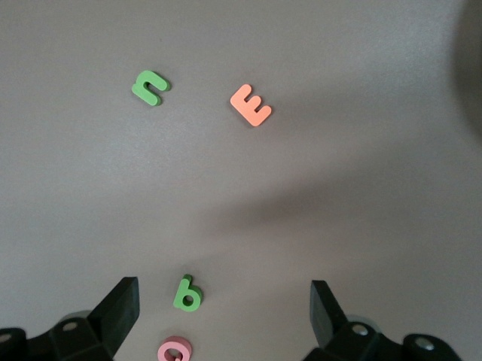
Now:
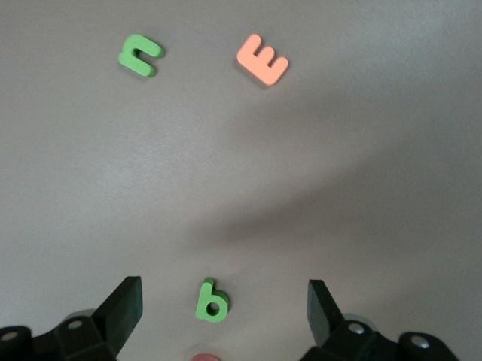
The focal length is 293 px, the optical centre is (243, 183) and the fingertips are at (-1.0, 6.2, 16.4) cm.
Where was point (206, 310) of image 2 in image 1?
[182, 301]
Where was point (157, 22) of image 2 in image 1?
[167, 61]
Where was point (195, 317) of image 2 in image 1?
[172, 306]
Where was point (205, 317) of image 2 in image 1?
[181, 307]
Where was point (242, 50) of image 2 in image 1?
[235, 95]
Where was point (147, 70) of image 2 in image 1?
[155, 100]
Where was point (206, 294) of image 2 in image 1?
[184, 288]
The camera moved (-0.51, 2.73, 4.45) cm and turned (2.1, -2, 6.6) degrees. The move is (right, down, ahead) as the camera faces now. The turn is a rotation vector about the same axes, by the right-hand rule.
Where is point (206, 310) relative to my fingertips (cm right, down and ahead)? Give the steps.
Match in image 1: (182, 301)
Lens distortion: small
Corrected for the turn = (182, 301) rotated by (-2.1, 2, -6.6) degrees = (206, 319)
Parallax in y = 319 - 310 = 9 px, too small to triangulate
Depth by eye ≈ 22.8 cm
Right of the camera = (x - centre x) × depth / focal length = (206 - 243) × 22.8 / 293 = -2.9 cm
Down from the camera = (y - centre y) × depth / focal length = (310 - 183) × 22.8 / 293 = 9.9 cm
From the fingertips = (right, down, depth) - fingertips = (-2.9, 9.9, 22.8) - (-1.0, 6.2, 16.4) = (-1.9, 3.7, 6.4) cm
Between the fingers? no
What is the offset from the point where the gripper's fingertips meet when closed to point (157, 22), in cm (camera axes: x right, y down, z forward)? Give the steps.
Match in image 1: (167, 61)
Lens distortion: small
Corrected for the turn = (167, 61) rotated by (-2.1, 2, -6.6) degrees = (166, 83)
Parallax in y = 83 - 22 = 61 px
Pixels from centre = 83 - 183 = -100 px
Depth = (focal length × move down - pixels from centre × move ahead) / parallax = (293 × 2.73 - (-100) × 4.45) / 61 = (799.89 - (-445)) / 61 = 1244.89 / 61 = 20.4 cm
Right of the camera ≈ -6.0 cm
Down from the camera ≈ -11.4 cm
From the fingertips = (right, down, depth) - fingertips = (-6.0, -11.4, 20.4) - (-1.0, 6.2, 16.4) = (-5.0, -17.6, 4.0) cm
Between the fingers? no
